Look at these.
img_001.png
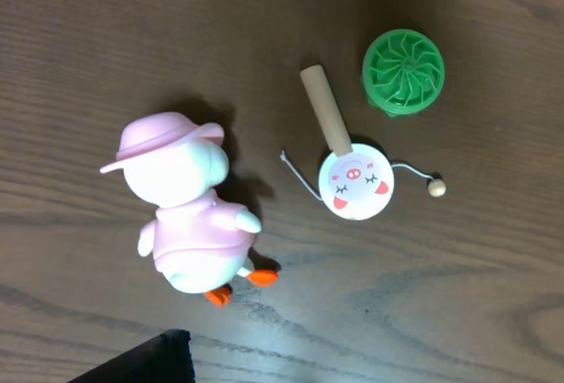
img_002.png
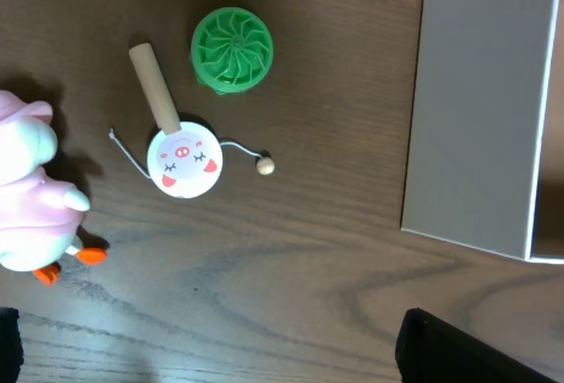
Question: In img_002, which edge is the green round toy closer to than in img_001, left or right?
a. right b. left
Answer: b.

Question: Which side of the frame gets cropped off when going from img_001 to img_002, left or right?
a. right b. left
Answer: b.

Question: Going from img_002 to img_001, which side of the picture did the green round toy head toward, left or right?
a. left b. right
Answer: b.

